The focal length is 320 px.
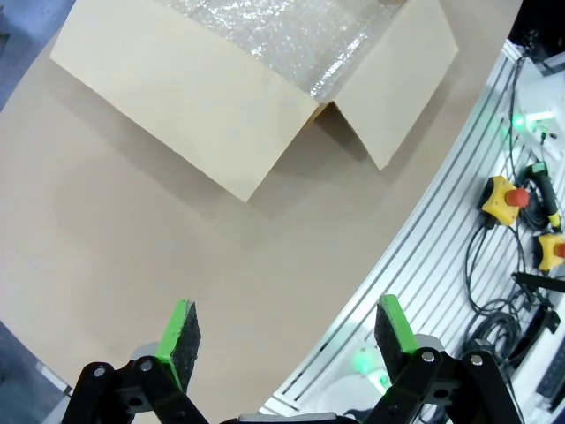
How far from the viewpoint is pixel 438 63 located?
358mm

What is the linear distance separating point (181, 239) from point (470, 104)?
1.542 ft

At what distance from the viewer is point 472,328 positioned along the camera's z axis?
595 mm

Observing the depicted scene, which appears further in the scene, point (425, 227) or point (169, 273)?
point (425, 227)

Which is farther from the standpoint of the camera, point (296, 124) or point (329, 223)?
point (329, 223)

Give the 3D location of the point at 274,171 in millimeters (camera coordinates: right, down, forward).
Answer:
(-10, -55, 393)

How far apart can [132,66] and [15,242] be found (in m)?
0.306

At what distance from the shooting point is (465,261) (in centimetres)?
58.7

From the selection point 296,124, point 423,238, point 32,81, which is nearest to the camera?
point 296,124

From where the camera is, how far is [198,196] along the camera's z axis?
15.06 inches

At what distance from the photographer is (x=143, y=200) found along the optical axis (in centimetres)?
37.4

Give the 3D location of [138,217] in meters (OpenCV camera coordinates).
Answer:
(-0.180, 0.001, 0.374)

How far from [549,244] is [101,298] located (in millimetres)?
891

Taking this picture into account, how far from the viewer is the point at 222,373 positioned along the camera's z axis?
1.286 ft

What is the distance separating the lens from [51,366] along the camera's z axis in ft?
1.187

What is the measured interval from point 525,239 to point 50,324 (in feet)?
3.134

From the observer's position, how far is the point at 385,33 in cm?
29.3
